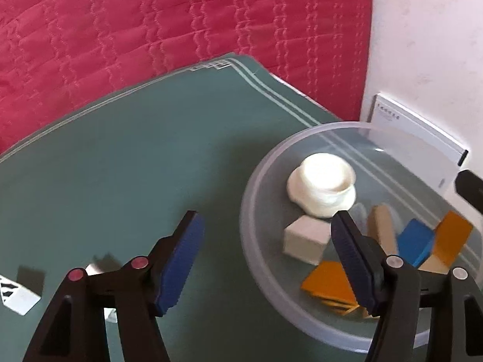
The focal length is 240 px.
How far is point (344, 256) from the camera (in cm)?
8.9
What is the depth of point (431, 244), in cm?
14.4
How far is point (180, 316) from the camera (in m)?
0.138
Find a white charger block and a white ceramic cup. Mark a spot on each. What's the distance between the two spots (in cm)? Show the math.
White charger block: at (307, 236), depth ≈ 15.5 cm
White ceramic cup: at (320, 185), depth ≈ 20.0 cm
Difference in the image plane ≈ 3.4 cm
Depth difference = 20.0 − 15.5 = 4.5 cm
Total distance = √(difference in the image plane² + depth difference²) = √(3.4² + 4.5²) = 5.6 cm
